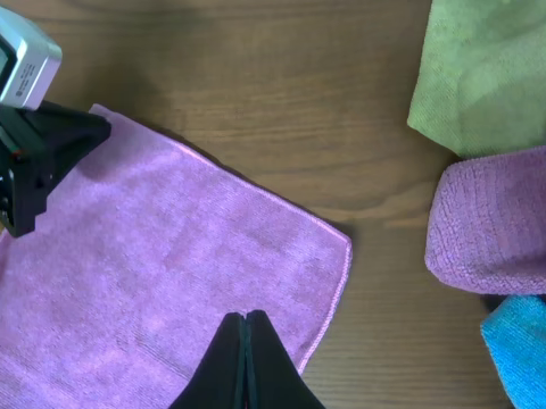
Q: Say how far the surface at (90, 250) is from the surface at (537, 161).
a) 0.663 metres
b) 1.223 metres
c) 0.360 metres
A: c
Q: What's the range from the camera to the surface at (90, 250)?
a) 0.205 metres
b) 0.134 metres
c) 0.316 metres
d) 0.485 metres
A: c
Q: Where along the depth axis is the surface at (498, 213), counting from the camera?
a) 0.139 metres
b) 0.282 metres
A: b
